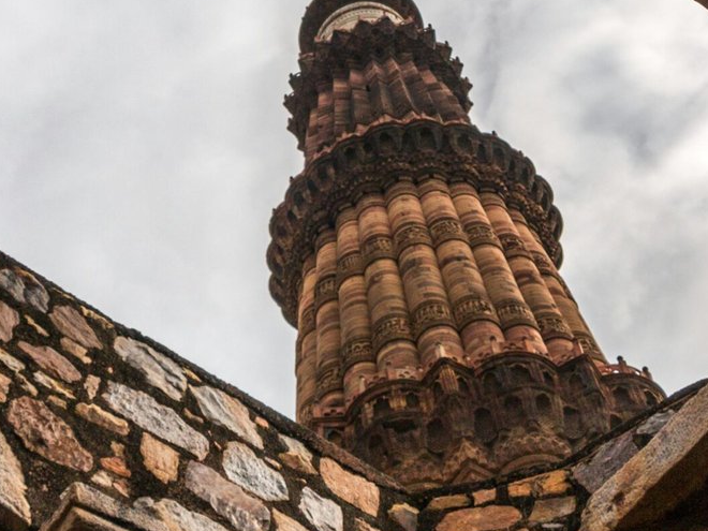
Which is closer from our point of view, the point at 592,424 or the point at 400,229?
the point at 592,424

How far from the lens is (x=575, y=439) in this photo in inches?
403

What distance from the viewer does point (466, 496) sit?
398 cm

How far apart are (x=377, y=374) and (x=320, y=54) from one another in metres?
9.81

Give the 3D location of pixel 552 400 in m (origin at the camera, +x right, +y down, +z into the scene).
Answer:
(1.73, 1.16, 10.40)

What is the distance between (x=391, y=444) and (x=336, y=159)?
6.11 metres

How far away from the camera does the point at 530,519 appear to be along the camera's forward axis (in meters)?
3.77

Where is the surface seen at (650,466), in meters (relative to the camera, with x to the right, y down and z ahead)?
(0.85, 0.57, 3.44)

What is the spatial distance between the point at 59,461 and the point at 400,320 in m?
9.30

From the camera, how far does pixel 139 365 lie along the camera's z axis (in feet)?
11.4

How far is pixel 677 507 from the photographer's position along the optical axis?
11.0 feet

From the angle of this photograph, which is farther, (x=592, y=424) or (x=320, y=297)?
(x=320, y=297)

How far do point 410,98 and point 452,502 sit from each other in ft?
44.9

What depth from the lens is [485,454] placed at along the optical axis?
9.85m

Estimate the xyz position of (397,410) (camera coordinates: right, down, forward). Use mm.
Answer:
(379, 1217, 10317)

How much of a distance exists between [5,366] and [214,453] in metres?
0.67

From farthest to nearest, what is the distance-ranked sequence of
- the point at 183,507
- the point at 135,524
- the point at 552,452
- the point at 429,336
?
1. the point at 429,336
2. the point at 552,452
3. the point at 183,507
4. the point at 135,524

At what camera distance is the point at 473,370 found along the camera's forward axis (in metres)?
10.7

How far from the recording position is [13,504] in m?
2.66

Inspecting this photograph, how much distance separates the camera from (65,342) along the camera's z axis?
3282mm

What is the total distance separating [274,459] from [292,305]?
11.8 m

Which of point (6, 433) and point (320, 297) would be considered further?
point (320, 297)

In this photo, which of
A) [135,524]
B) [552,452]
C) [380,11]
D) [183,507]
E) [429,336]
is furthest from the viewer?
[380,11]
